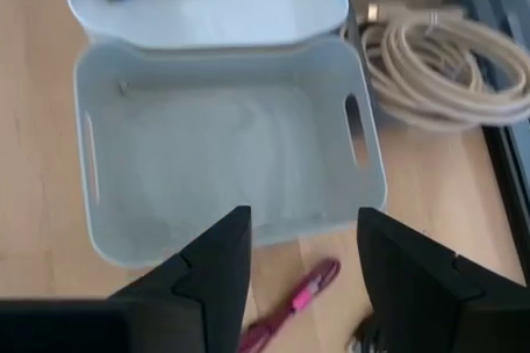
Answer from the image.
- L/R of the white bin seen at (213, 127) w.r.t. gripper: left
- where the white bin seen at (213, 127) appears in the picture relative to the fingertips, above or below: above
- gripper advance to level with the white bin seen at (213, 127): 21.5cm
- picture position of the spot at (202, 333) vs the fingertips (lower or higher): lower
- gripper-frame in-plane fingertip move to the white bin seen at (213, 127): left 6.0cm, down 3.2cm
